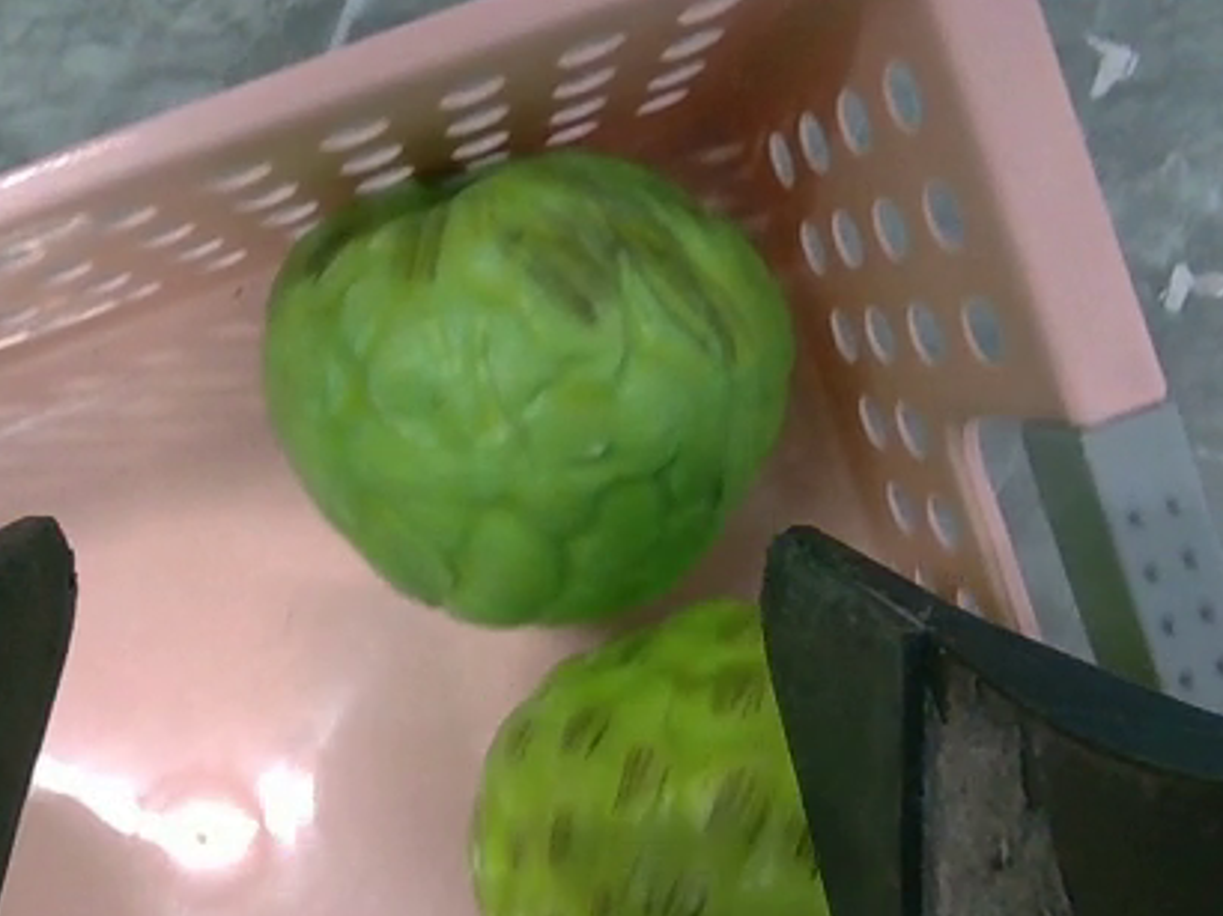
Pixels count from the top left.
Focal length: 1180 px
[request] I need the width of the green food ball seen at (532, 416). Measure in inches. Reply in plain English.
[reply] The green food ball seen at (532, 416) measures 2.7 in across.
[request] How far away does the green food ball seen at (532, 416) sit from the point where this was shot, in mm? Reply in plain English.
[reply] Relative to the camera, the green food ball seen at (532, 416) sits at a depth of 139 mm.
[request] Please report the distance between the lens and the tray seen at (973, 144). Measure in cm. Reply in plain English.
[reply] The depth of the tray seen at (973, 144) is 12.5 cm.
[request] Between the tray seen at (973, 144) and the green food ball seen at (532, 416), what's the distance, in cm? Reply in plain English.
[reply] The Euclidean distance from the tray seen at (973, 144) to the green food ball seen at (532, 416) measures 5.7 cm.
